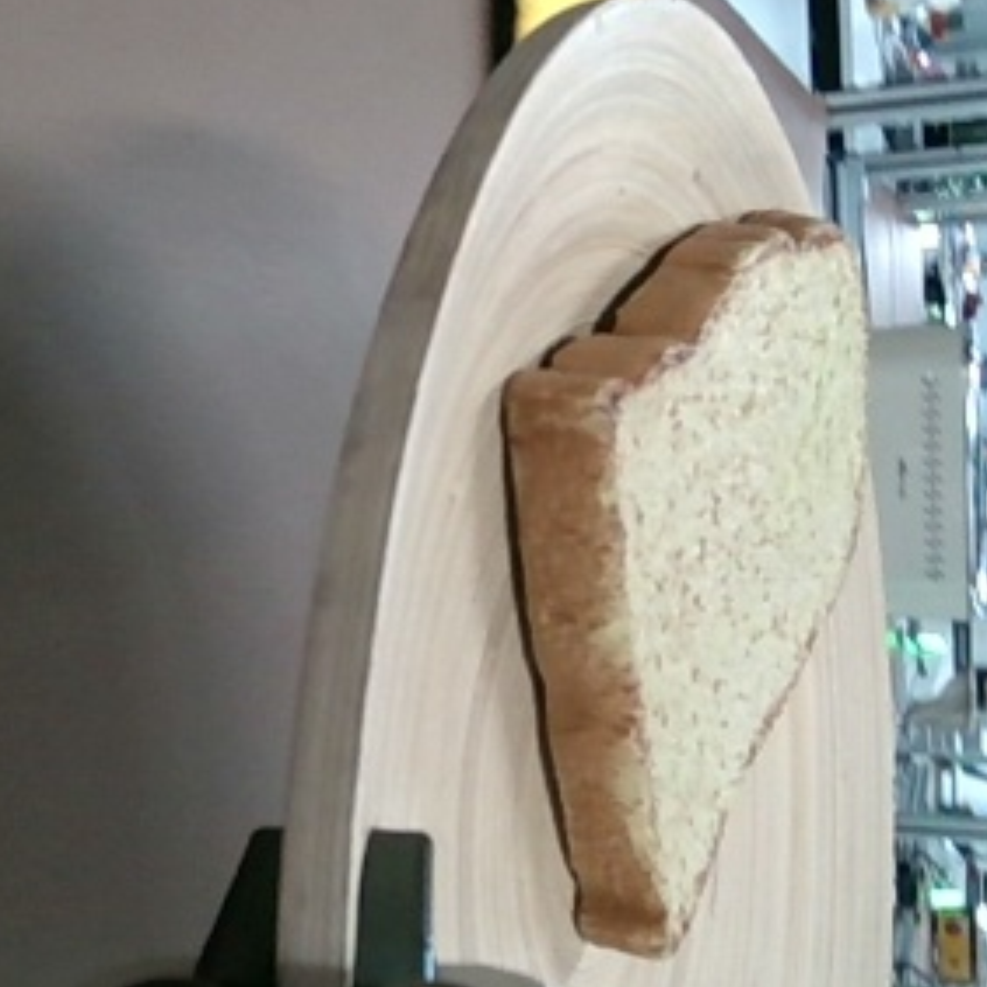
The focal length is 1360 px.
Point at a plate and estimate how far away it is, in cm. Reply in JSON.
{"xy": [446, 505], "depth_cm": 19.8}
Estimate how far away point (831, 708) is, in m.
0.351
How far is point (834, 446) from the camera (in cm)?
31.0
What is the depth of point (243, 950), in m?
0.133
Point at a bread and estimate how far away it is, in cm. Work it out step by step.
Location: (687, 561)
Edges: (684, 236), (684, 939)
Apparent span = 939 - 236 = 703 px
Real span: about 13.2 cm
Depth = focal length * real span / apparent span = 1360 * 13.2 / 703 = 25.5 cm
